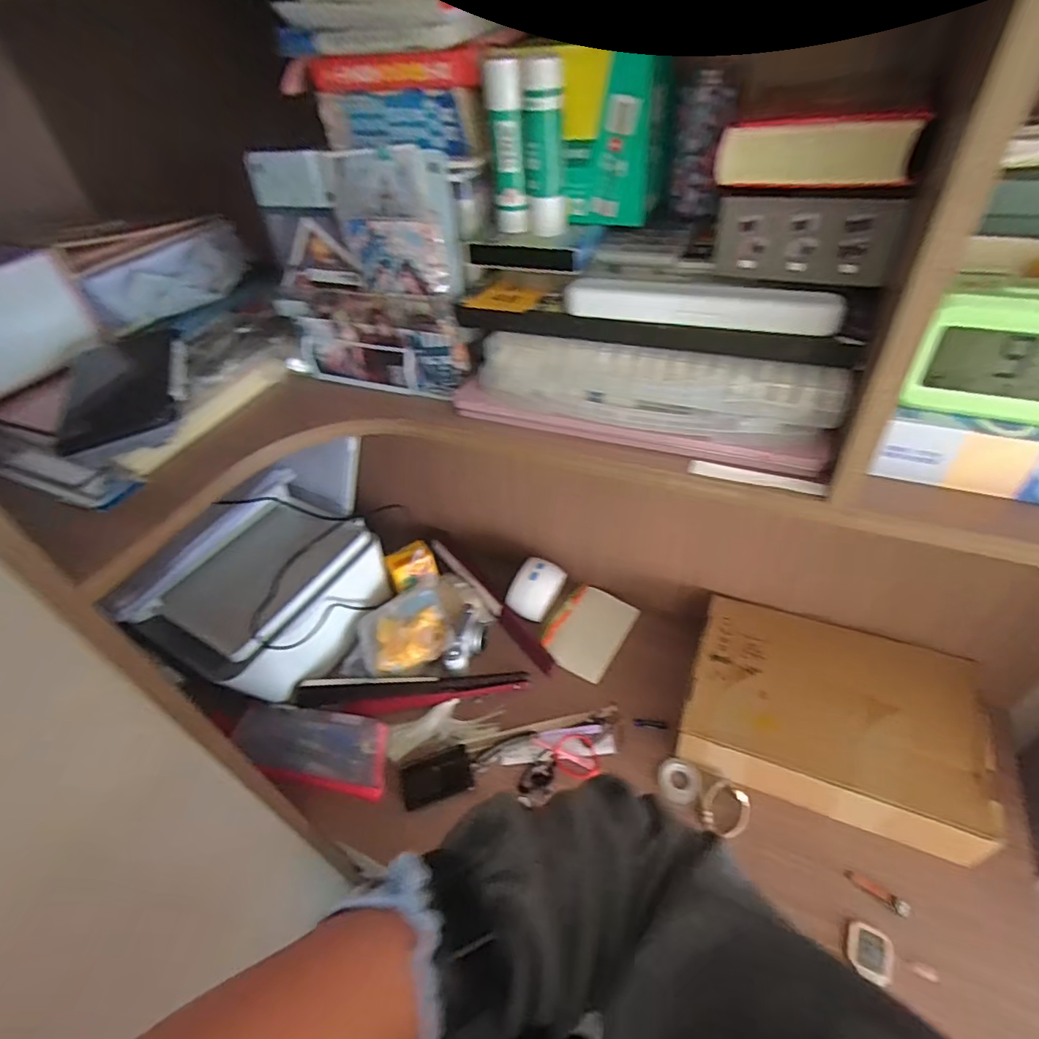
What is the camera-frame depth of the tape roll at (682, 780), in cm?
68.9
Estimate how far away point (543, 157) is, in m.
0.406
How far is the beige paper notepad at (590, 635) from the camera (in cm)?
86.5
